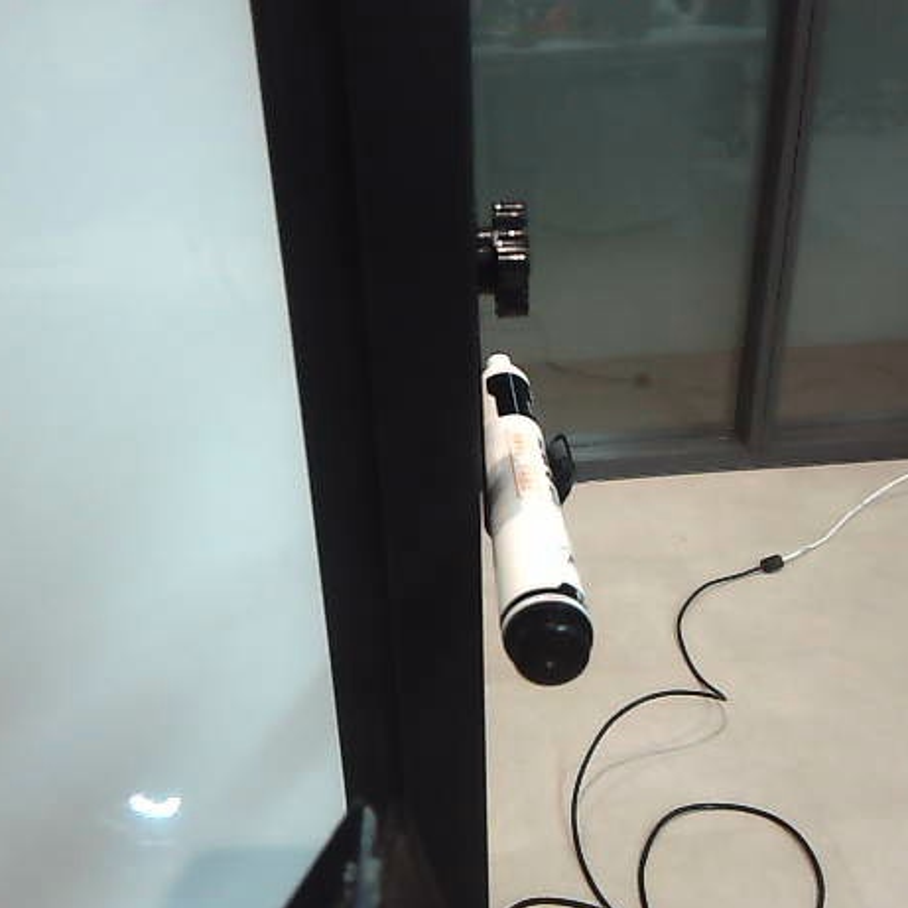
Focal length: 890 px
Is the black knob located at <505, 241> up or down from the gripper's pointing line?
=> up
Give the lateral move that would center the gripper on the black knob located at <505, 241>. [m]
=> right 0.015 m
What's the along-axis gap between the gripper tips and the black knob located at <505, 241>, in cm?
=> 10.4 cm
